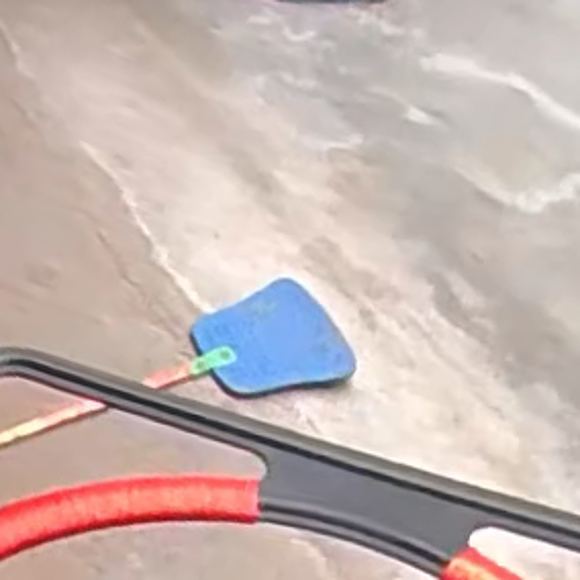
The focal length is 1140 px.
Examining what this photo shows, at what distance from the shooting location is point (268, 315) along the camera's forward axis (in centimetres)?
113.2

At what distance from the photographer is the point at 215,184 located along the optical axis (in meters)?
1.415

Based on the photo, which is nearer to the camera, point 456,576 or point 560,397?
point 456,576

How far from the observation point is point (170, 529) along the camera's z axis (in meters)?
0.986

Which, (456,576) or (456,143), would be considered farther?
(456,143)

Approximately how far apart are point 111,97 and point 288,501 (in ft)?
3.925

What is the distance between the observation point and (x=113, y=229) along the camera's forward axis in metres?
1.250

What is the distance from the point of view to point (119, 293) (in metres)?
1.178

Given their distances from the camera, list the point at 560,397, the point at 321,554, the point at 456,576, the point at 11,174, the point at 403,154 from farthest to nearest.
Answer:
1. the point at 403,154
2. the point at 11,174
3. the point at 560,397
4. the point at 321,554
5. the point at 456,576

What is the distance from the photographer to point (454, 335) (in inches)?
48.46

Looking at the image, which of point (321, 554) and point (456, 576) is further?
point (321, 554)

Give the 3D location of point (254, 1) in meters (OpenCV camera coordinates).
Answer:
(-0.055, -0.445, 1.744)

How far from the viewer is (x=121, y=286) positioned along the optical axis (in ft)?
3.892

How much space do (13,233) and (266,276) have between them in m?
0.286

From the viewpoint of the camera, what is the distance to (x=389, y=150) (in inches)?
59.71

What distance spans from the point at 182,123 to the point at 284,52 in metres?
0.254

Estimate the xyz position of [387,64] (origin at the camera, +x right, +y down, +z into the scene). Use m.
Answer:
(0.136, -0.320, 1.619)

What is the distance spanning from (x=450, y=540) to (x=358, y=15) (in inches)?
55.35

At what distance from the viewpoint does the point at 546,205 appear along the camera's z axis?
56.69 inches

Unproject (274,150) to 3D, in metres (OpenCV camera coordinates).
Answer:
(-0.020, -0.183, 1.488)

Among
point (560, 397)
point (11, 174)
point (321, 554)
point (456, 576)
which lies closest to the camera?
point (456, 576)

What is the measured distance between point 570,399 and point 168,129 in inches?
24.48

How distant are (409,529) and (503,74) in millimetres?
1369
